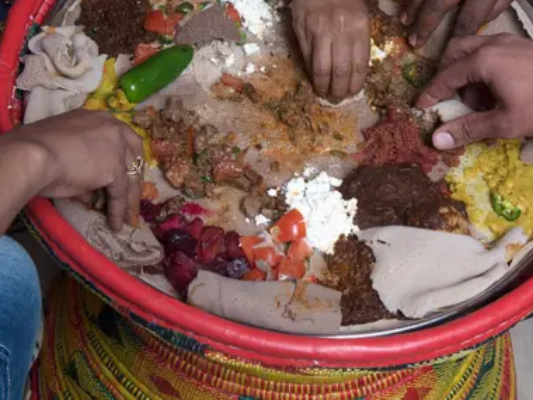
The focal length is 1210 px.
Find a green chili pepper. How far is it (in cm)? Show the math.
Position in the image: (154, 73)
Edges: (125, 93), (191, 49)
Span in pixels = √((191 − 125)² + (93 − 49)²) = 79 px
Real span ≈ 7.6 cm
Depth = focal length × real span / span in pixels = 1210 × 7.6 / 79 = 116.4 cm
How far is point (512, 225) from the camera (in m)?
1.12
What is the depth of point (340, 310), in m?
1.04
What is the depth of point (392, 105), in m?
1.18
